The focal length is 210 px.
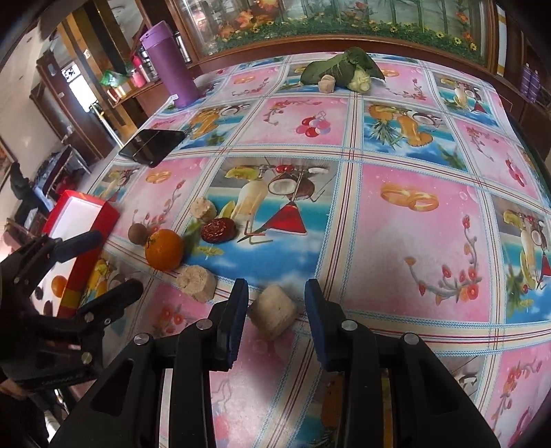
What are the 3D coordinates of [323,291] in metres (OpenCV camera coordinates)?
(0.032, 0.040, 0.131)

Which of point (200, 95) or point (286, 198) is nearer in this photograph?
point (286, 198)

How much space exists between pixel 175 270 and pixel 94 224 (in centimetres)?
14.8

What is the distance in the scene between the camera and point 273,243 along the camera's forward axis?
15.8 centimetres

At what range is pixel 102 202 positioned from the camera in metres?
0.213

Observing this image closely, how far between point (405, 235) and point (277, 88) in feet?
1.081

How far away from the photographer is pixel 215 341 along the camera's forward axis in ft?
0.234

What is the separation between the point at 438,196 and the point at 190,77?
498mm

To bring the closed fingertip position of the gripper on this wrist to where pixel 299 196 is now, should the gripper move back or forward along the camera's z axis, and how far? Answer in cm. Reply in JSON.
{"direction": "forward", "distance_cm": 4.5}

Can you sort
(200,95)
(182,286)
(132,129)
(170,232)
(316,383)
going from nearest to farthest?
(316,383)
(182,286)
(170,232)
(200,95)
(132,129)

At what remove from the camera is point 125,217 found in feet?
0.746

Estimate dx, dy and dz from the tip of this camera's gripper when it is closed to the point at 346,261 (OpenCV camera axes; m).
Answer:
(0.048, -0.015, 0.008)

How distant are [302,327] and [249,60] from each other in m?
1.355

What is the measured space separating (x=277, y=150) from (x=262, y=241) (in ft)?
0.351

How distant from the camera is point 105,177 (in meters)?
0.308

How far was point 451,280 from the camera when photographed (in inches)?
4.23

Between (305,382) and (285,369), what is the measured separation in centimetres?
1.6

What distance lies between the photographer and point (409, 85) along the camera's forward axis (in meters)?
0.247

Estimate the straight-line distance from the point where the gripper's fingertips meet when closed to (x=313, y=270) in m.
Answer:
0.029

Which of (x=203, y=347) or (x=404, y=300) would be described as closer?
(x=203, y=347)

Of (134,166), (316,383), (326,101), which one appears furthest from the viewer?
(134,166)

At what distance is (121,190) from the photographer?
271mm

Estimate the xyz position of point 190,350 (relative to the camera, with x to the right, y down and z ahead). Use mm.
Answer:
(-29, 42, 61)

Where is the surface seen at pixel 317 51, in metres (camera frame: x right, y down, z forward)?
(0.227, -0.928, 0.790)

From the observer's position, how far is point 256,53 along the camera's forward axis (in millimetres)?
891

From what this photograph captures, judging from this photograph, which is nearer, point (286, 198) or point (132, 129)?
point (286, 198)

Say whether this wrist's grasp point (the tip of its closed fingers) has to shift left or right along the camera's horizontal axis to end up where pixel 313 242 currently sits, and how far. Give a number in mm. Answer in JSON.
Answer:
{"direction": "right", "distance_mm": 27}
